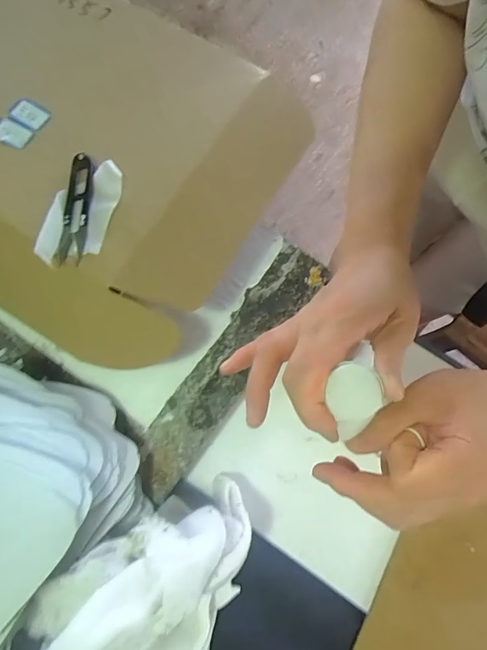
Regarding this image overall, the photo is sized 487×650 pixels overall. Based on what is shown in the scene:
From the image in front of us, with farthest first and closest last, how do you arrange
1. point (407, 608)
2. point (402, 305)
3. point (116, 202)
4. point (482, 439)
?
point (407, 608) → point (116, 202) → point (402, 305) → point (482, 439)

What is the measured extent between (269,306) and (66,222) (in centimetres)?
21.3

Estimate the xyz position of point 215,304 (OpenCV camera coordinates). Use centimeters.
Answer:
(-3.0, -2.2, 42.3)

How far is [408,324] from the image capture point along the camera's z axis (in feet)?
0.76

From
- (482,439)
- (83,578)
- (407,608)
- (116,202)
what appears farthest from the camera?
(407,608)

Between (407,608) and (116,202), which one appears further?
(407,608)

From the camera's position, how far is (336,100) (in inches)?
54.20

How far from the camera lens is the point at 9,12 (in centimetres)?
42.1

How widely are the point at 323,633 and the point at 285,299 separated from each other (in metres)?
0.34

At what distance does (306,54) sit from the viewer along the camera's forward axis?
1.50 meters

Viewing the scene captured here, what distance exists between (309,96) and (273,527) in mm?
1527

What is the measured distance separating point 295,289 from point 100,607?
326mm

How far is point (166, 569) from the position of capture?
0.954ft

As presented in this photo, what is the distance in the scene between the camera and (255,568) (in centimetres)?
39.1

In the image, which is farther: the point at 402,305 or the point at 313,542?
the point at 313,542

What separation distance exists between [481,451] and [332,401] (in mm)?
80

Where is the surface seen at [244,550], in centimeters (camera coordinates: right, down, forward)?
(0.1, 19.6, 33.6)

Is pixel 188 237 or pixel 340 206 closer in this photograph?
pixel 188 237

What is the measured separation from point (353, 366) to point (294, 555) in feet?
0.93

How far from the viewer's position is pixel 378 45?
0.27m

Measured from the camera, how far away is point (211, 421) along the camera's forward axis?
398 millimetres

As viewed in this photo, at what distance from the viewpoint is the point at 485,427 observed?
0.21 metres

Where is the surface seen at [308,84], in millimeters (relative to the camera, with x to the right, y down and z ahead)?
(244, -898, 1447)
